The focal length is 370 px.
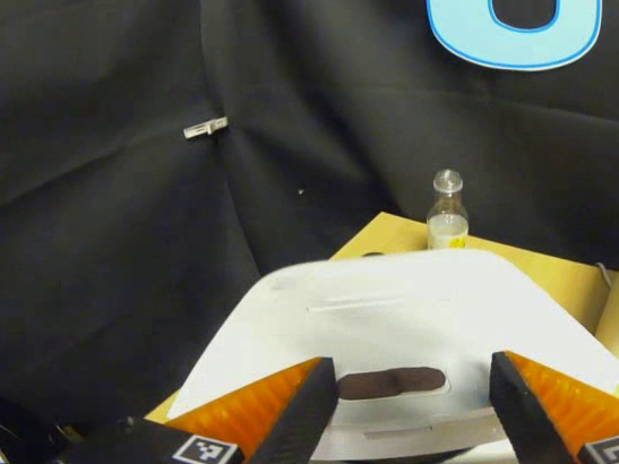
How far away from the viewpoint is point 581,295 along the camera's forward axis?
0.430 meters

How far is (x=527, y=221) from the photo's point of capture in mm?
557

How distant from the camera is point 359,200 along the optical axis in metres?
0.779

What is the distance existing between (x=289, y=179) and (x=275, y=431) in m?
0.781

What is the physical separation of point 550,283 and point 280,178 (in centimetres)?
63.5

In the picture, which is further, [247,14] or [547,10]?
[247,14]

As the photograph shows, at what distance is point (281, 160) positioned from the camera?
0.822 meters

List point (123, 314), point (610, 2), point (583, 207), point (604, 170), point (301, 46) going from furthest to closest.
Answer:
point (123, 314) → point (301, 46) → point (583, 207) → point (604, 170) → point (610, 2)

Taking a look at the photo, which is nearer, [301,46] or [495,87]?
[495,87]

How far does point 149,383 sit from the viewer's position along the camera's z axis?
0.875 m

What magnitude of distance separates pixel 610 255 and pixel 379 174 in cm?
47.8

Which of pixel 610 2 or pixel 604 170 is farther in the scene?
pixel 604 170

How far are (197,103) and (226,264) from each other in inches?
18.26

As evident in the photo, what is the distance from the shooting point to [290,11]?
1.933ft

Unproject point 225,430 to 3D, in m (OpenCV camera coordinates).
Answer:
(-0.031, 0.071, 0.098)

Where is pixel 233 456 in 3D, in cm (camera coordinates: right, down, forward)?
(-2.5, 6.7, 7.8)

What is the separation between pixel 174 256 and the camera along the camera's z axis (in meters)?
0.845

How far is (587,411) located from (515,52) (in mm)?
541

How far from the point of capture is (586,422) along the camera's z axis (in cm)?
7.0

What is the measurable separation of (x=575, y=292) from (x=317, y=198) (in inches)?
23.28

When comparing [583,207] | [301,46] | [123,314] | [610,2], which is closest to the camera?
[610,2]

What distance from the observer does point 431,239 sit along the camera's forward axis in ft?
1.674

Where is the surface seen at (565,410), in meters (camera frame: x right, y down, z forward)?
(0.076, 0.069, 0.082)
